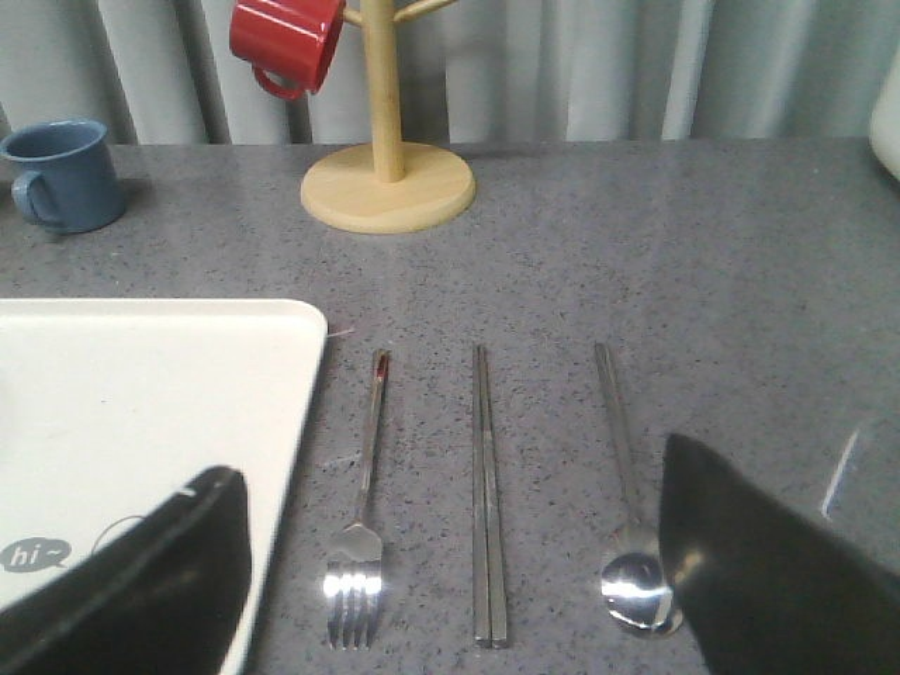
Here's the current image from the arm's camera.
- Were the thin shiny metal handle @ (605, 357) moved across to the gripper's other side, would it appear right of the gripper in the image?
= no
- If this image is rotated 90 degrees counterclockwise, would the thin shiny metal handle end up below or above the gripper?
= above
